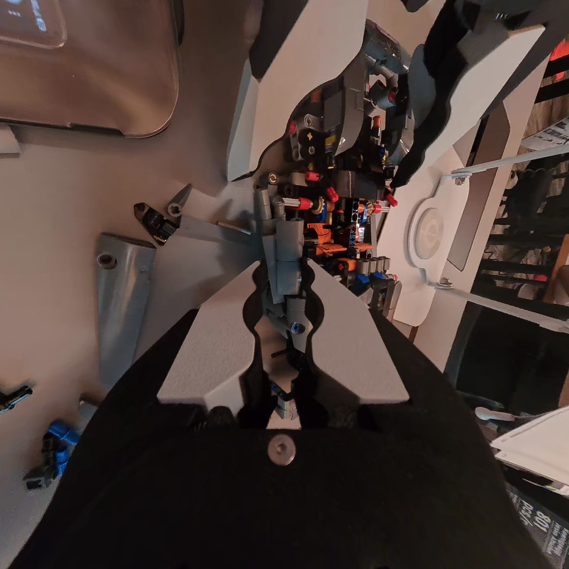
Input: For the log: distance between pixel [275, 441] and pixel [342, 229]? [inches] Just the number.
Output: 5.9
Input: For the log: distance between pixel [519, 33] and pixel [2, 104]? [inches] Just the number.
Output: 7.7
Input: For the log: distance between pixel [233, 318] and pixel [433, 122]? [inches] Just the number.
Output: 6.0
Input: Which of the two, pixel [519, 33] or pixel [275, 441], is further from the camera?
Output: pixel [519, 33]
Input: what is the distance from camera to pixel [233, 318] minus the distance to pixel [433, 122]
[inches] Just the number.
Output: -1.8
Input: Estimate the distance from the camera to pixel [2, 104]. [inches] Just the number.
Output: 3.5
